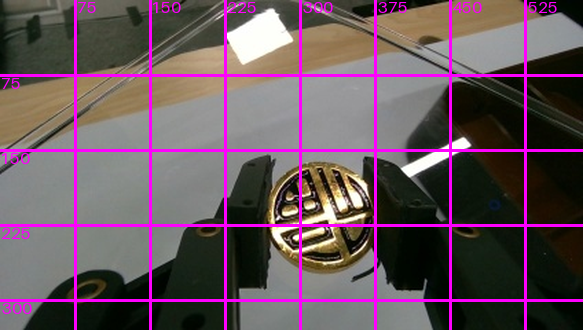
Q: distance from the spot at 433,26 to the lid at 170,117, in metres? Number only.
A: 0.406
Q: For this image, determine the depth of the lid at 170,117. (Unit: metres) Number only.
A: 0.269
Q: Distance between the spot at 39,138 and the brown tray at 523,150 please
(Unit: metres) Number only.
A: 0.448
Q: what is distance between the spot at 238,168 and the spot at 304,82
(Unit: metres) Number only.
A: 0.123
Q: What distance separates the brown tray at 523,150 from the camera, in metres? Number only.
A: 0.302
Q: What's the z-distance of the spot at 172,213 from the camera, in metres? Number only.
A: 0.225
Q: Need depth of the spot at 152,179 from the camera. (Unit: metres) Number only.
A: 0.237
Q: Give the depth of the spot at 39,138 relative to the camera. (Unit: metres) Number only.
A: 0.244
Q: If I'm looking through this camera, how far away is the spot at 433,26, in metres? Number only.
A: 0.449
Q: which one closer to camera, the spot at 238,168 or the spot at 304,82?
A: spot at 238,168
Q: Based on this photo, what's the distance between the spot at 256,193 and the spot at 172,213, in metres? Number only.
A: 0.171
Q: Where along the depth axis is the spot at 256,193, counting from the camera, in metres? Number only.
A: 0.077
